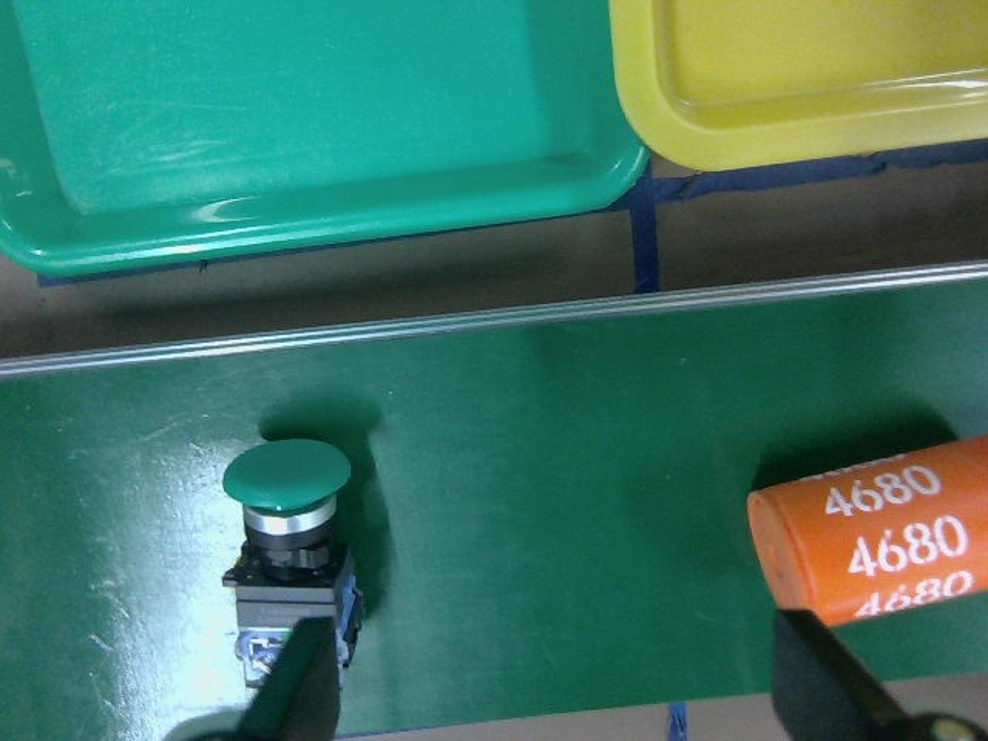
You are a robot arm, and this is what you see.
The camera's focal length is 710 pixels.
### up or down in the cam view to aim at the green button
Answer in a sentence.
Camera frame says up.

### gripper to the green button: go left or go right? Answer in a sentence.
I'm going with left.

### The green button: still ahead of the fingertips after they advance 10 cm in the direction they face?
no

